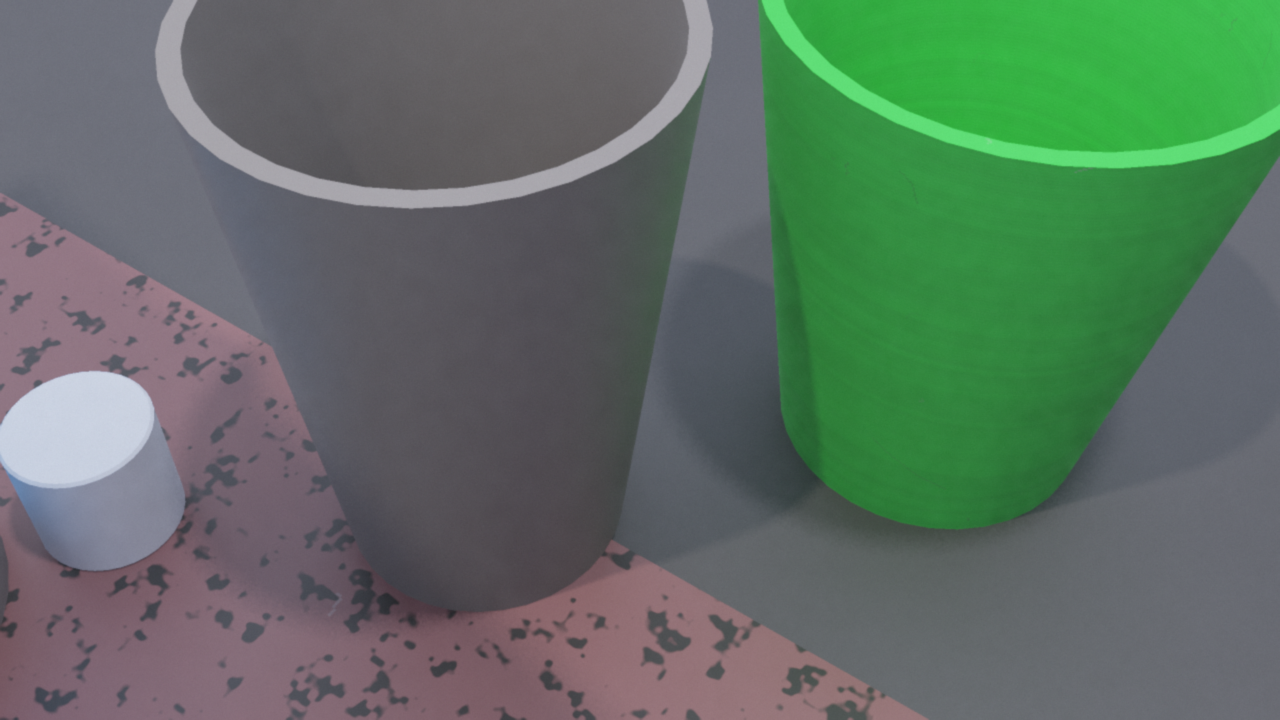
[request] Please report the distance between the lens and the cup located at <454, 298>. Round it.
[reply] ~17 cm.
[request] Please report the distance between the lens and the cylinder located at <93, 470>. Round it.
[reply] ~22 cm.
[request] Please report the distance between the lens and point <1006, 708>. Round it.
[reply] ~23 cm.
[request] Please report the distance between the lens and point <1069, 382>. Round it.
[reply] ~21 cm.
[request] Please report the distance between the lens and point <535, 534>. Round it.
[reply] ~22 cm.
